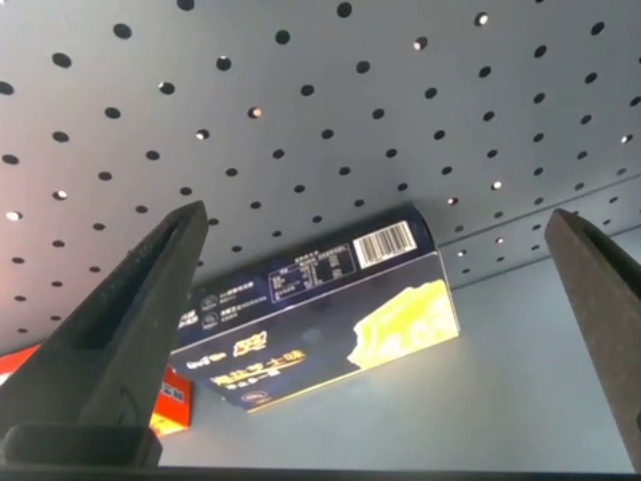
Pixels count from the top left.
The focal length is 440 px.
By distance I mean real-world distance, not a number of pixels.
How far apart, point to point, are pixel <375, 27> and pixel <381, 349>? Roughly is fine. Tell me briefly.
Roughly 187 millimeters.
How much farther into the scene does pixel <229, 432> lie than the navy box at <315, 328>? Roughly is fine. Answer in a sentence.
It's 65 millimeters farther away.
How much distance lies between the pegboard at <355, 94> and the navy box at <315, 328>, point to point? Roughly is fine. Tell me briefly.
Somewhere around 125 millimeters.
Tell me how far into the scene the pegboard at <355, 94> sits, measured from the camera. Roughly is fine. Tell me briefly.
About 194 millimeters.
